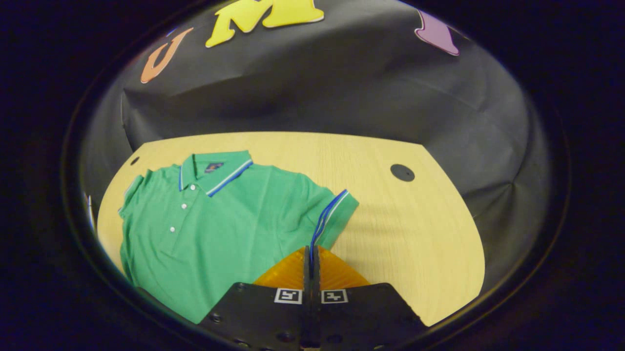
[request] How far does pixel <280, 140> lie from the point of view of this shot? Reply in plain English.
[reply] From the look of it, pixel <280, 140> is 13.8 inches from the camera.
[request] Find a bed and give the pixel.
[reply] I don't see a bed.
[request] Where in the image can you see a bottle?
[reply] I can't answer that: there isn't a bottle in the photo.
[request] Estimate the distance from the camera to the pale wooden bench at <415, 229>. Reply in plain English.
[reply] Relative to the camera, the pale wooden bench at <415, 229> sits at a depth of 7.0 inches.
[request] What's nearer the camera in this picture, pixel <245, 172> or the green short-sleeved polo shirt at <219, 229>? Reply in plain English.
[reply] Between pixel <245, 172> and the green short-sleeved polo shirt at <219, 229>, the one more in the foreground is the green short-sleeved polo shirt at <219, 229>.
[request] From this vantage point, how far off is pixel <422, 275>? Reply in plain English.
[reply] Seen from the camera, pixel <422, 275> lies at a depth of 4.7 inches.
